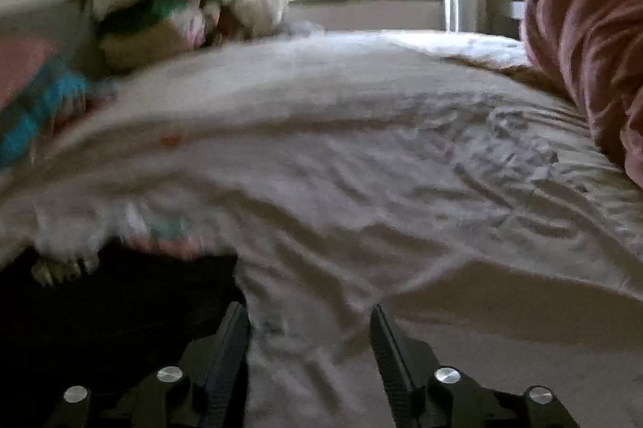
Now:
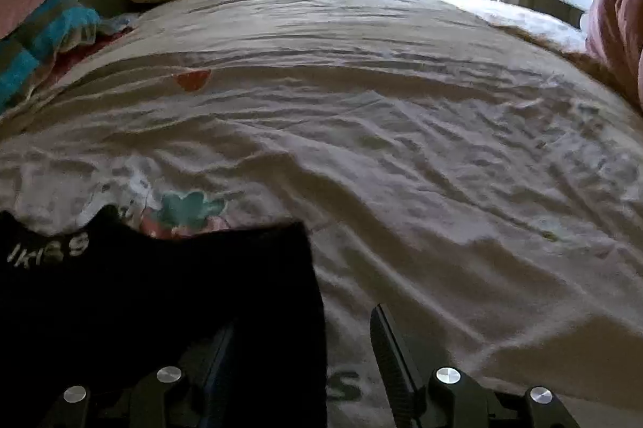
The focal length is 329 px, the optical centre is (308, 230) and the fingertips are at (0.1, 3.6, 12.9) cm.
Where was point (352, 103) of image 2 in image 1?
[294, 145]
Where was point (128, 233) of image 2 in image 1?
[129, 252]
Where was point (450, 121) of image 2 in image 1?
[369, 147]
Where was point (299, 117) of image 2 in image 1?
[252, 160]
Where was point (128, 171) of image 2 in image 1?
[125, 211]
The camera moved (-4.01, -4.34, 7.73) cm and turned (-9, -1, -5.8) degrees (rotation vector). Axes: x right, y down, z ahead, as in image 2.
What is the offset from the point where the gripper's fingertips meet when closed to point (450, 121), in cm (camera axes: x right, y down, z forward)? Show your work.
Match in image 1: (369, 147)
Lens distortion: too large to triangulate
Depth by eye ~ 26.8 cm
Right of the camera ~ 13.0 cm
Down from the camera ~ -10.0 cm
From the fingertips = (right, down, depth) - fingertips = (13.0, -10.0, 26.8) - (0.1, 3.6, 12.9) = (12.9, -13.6, 13.9) cm
Is that point where the fingertips would close? no
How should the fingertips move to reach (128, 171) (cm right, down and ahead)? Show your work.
Match in image 1: (125, 211)
Lens distortion: too large to triangulate
Depth by eye ~ 25.9 cm
Right of the camera ~ -16.0 cm
Down from the camera ~ -5.3 cm
From the fingertips = (right, down, depth) - fingertips = (-16.0, -5.3, 25.9) - (0.1, 3.6, 12.9) = (-16.1, -8.9, 13.0) cm
Is that point where the fingertips would close? no
